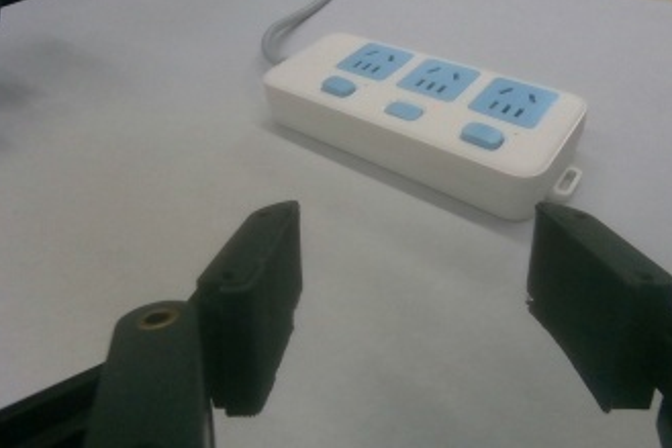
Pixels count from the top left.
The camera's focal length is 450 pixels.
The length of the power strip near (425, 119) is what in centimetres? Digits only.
16.5
